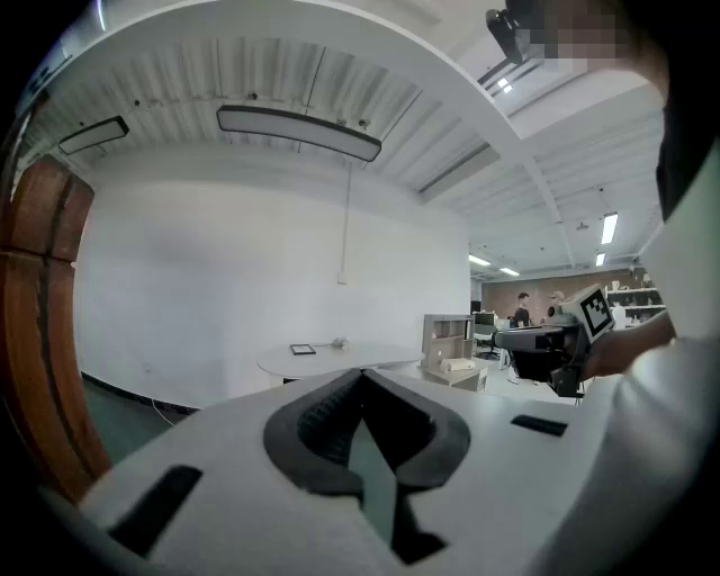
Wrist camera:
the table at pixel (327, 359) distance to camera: 1.05 meters
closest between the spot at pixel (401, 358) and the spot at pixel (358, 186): the spot at pixel (401, 358)
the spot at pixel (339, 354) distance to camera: 1.17 meters
